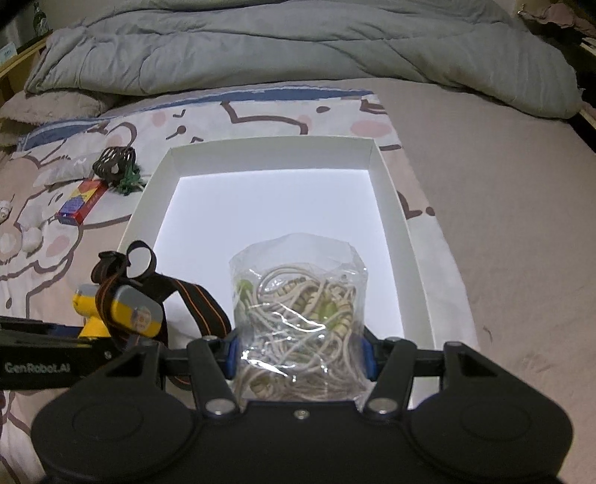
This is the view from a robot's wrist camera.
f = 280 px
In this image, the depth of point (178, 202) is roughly 12.7 in.
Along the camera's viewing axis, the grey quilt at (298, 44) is 19.8 in out.
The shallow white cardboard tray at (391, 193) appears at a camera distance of 10.5 in.
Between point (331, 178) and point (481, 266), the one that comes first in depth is point (481, 266).
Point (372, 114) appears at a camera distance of 16.0 in.
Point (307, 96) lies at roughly 18.0 in from the camera.
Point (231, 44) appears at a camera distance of 19.4 in.
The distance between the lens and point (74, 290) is 9.8 in.
